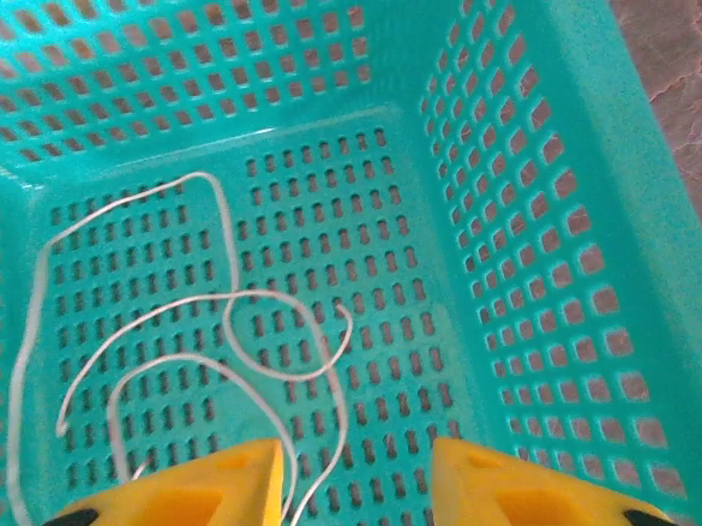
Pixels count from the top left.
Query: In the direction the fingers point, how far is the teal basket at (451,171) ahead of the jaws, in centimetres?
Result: approximately 12.0 centimeters
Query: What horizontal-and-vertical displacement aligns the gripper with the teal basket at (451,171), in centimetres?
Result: right: 3.8 centimeters and up: 3.1 centimeters
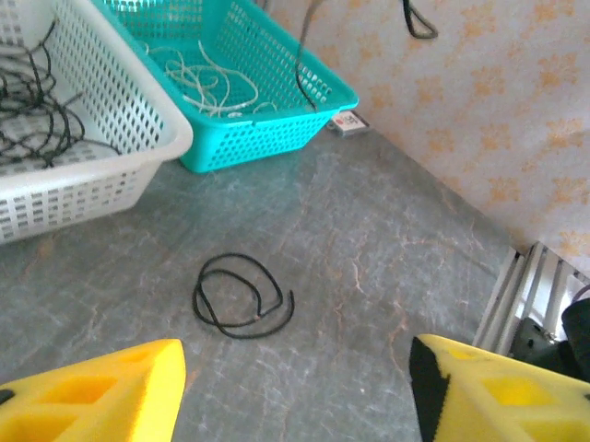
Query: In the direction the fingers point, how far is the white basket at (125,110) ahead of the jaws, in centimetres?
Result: approximately 30.3 centimeters
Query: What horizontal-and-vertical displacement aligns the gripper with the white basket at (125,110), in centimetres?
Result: left: 17.1 centimeters and up: 1.5 centimeters
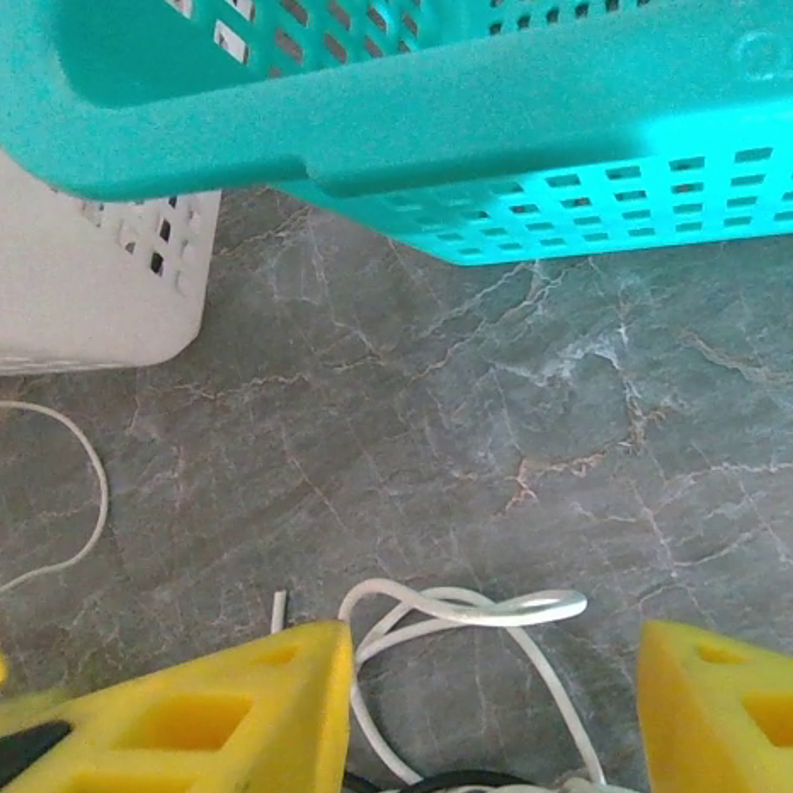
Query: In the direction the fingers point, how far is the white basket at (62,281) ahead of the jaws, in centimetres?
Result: approximately 7.6 centimeters
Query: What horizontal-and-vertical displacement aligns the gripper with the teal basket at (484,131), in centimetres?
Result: left: 0.1 centimeters and up: 6.8 centimeters
